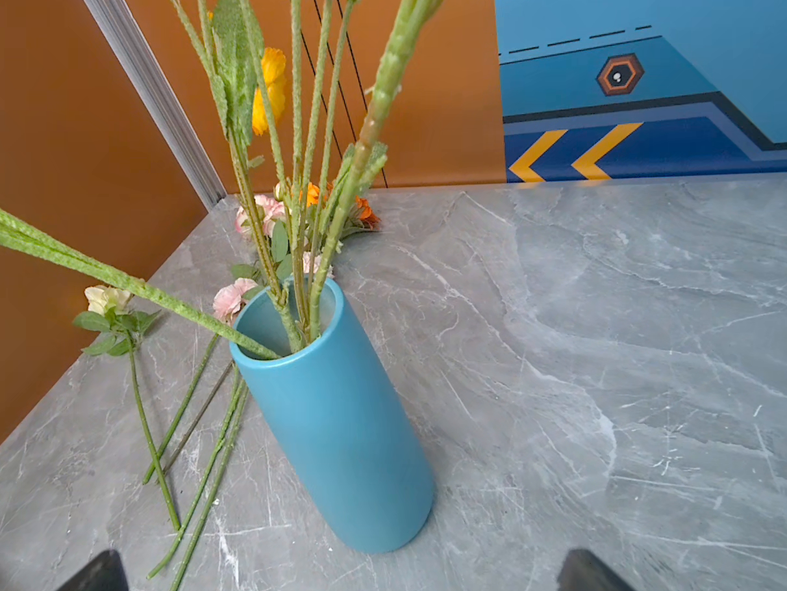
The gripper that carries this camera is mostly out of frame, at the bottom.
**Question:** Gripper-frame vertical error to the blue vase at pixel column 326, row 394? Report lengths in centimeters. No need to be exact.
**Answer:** 6 centimeters down

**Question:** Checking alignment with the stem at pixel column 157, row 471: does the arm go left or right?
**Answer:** left

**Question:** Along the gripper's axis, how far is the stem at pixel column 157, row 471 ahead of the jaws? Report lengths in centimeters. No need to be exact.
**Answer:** about 30 centimeters

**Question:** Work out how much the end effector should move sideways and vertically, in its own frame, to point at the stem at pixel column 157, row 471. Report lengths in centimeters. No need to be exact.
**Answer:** 20 centimeters left and 26 centimeters down

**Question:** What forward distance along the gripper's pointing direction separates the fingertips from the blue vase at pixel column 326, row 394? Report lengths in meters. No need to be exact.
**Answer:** about 0.14 meters

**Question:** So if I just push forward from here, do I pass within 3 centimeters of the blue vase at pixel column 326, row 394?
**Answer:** no

